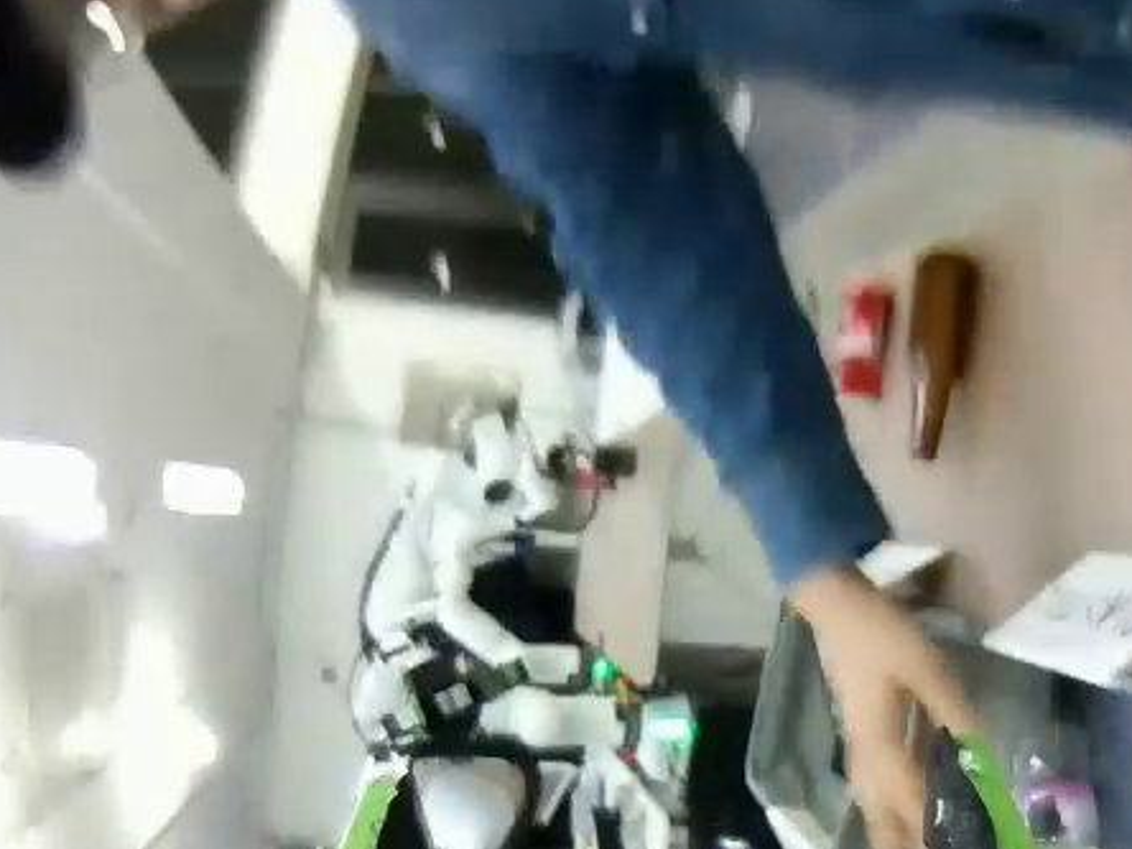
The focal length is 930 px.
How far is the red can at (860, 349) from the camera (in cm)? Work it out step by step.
Physical size ≈ 11.7 cm
Edge pixels: (855, 395), (869, 283)
Size in the image = √((869 - 855)² + (395 - 283)²) = 113 px
Depth = focal length × physical size / size in the image = 930 × 11.7 / 113 = 96.3 cm
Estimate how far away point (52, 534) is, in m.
2.506
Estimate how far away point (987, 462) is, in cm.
70.6
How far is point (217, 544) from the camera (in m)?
4.228
